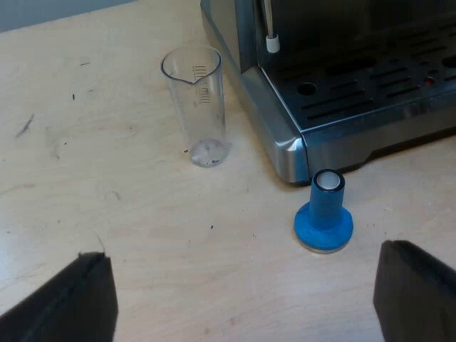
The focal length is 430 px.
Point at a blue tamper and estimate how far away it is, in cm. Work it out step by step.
Location: (324, 218)
Opposite edges: (298, 210), (347, 210)
Apparent size = 347 - 298 = 49 px
Real size: about 4.2 cm
Depth = focal length * real size / apparent size = 430 * 4.2 / 49 = 36.9 cm
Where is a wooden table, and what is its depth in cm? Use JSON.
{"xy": [106, 178], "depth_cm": 45.0}
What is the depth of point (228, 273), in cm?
36.7
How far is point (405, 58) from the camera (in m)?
0.445
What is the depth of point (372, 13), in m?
0.458
